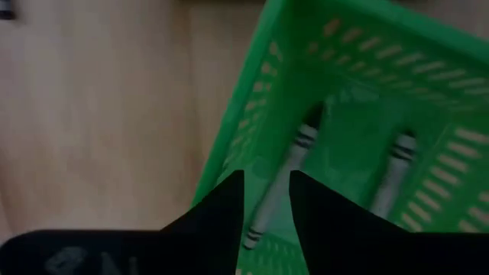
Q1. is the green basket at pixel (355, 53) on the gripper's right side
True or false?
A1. true

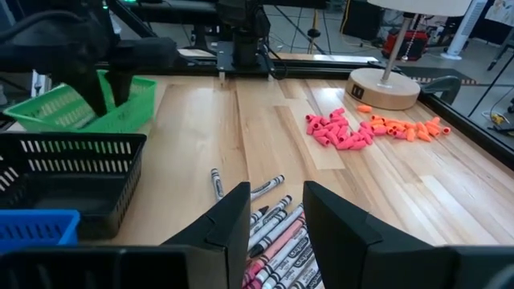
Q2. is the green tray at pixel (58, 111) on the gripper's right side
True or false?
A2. false

